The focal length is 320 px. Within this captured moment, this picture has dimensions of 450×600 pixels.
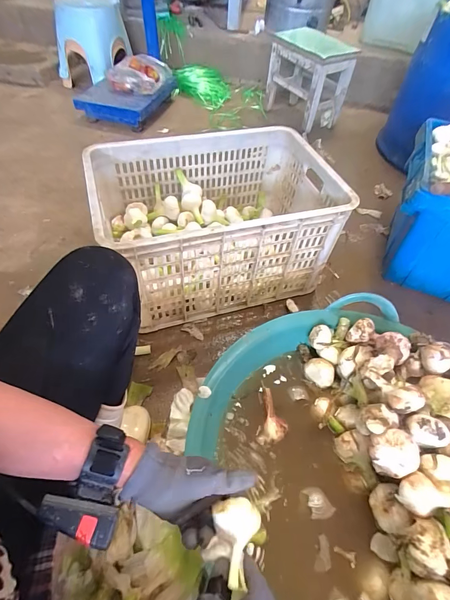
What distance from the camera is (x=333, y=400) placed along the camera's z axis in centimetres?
57.7

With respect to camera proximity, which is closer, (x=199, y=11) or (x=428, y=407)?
(x=428, y=407)

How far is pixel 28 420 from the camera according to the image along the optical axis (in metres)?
0.278

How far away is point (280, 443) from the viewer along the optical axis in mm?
524

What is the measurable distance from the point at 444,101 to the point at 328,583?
56.99 inches

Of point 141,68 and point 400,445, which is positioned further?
point 141,68

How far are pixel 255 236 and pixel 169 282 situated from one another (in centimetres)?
20.1

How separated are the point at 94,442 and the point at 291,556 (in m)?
0.346

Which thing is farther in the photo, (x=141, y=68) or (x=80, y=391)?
(x=141, y=68)

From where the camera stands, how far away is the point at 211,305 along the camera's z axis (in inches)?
30.51

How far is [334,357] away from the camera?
0.603m

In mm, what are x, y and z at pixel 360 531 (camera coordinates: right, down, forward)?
(199, 341, 465)

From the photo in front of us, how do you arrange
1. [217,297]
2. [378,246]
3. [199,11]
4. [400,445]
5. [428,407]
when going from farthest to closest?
[199,11], [378,246], [217,297], [428,407], [400,445]

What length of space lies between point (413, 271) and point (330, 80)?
3.023 feet

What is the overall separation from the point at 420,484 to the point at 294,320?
30.4 cm

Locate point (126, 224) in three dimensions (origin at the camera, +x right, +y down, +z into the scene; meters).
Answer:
(-0.245, -0.190, 0.790)

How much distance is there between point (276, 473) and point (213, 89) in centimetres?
162.5

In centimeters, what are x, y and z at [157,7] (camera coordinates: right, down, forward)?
(-32.3, -141.1, 152.5)

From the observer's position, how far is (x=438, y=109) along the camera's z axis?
1147mm

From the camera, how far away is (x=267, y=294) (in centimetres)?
82.5

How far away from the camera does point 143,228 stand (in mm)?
788

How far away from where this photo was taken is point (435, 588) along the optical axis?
0.368m

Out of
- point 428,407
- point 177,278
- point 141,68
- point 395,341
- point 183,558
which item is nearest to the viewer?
point 183,558
